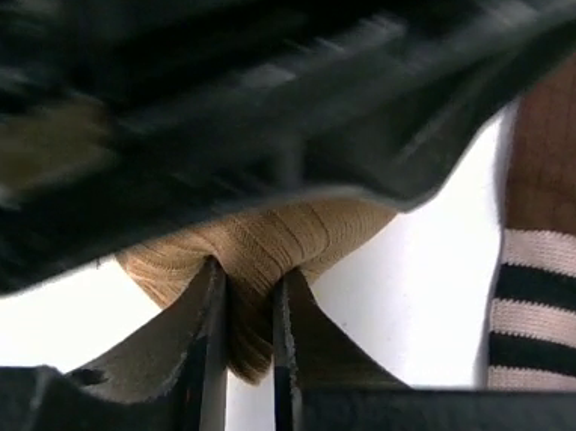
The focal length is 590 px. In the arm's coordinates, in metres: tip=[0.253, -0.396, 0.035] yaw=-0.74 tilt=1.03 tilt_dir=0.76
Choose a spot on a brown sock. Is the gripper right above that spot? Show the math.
Brown sock: at (258, 246)
Spot straight below the gripper: (257, 271)
Gap right in the image ≈ -0.001 m
Gap up in the image ≈ 0.004 m
Image right, in the arm's axes = (cos(yaw), sin(yaw)) = (cos(-0.74), sin(-0.74)) = (0.738, -0.674)
Image up, in the arm's axes = (-sin(yaw), cos(yaw)) = (0.674, 0.738)
Move = gap right × image right + gap up × image up = -0.001 × (0.738, -0.674) + 0.004 × (0.674, 0.738) = (0.002, 0.004) m
Target = tip + move = (0.253, -0.396) + (0.002, 0.004) = (0.255, -0.392) m
Distance to move = √(0.002² + 0.004²) = 0.004 m
Lined up (within 0.02 m)? 0.004 < 0.02, so yes
